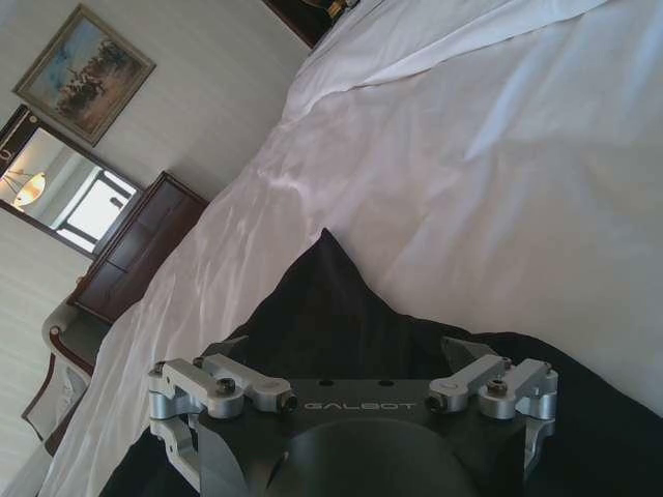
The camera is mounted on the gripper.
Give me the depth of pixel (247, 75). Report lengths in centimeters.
approx. 325.1cm
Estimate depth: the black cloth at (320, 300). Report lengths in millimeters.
approx. 389mm
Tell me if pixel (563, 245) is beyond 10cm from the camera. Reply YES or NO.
YES
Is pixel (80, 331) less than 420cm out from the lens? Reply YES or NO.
YES
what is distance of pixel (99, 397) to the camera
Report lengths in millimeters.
approx. 962mm
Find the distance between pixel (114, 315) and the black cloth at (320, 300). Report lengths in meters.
approx. 2.939m
